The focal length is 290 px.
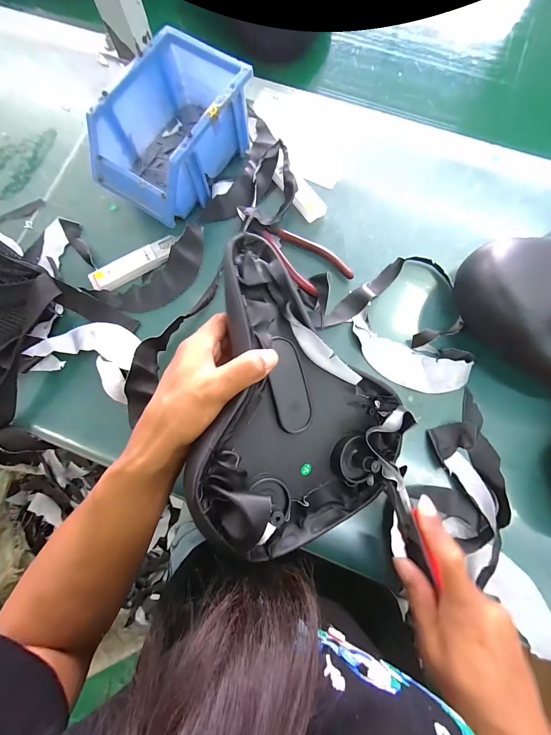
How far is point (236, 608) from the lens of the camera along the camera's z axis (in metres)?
0.159

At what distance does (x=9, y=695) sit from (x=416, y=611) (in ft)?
0.870

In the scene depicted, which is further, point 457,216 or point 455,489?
point 457,216

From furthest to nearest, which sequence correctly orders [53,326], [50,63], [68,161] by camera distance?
[50,63], [68,161], [53,326]

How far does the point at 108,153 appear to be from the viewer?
337mm

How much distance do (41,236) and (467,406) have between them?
535mm

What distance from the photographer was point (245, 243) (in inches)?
9.15

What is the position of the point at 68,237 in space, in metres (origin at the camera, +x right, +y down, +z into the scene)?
(-0.256, -0.161, 0.360)

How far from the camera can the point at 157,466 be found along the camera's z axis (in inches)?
7.78

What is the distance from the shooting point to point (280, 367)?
0.744 ft

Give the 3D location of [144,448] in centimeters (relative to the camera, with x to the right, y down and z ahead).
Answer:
(-8.9, 5.5, 19.6)

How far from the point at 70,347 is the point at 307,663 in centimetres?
35.2

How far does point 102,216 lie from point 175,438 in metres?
0.336

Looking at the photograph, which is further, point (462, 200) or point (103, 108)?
point (462, 200)

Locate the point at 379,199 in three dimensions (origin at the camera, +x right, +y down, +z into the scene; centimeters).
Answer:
(13.1, -21.1, 36.5)

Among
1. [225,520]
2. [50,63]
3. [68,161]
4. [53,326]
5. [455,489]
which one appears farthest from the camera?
[50,63]

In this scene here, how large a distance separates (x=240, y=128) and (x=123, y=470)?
0.387 meters

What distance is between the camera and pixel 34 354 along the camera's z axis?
12.26 inches

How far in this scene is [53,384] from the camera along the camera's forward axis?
1.068 feet

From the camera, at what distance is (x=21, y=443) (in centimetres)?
32.5

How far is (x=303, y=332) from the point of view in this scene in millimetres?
232

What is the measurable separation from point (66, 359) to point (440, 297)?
43.6 centimetres

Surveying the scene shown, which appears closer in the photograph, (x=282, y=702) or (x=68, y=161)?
(x=282, y=702)
